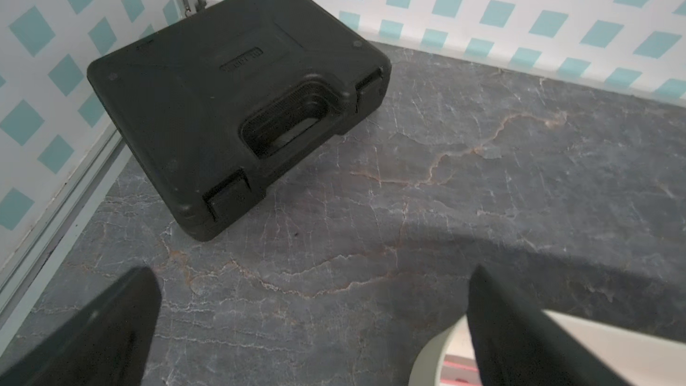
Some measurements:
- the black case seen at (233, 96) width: 23.3 cm
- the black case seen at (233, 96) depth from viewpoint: 29.0 cm
